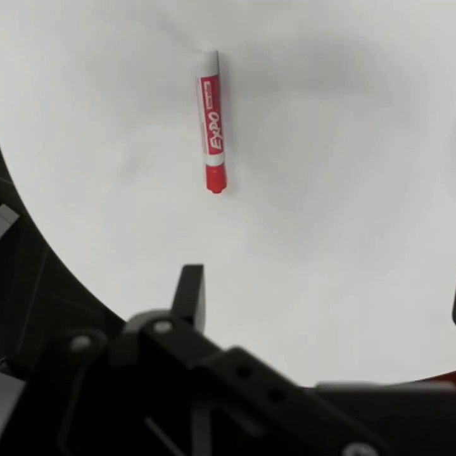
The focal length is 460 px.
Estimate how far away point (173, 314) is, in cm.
12.4
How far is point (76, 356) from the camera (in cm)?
10.2
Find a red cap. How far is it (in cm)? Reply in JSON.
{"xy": [215, 178], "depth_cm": 41.2}
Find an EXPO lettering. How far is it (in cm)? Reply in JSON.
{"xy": [213, 132], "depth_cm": 38.8}
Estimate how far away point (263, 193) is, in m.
0.437
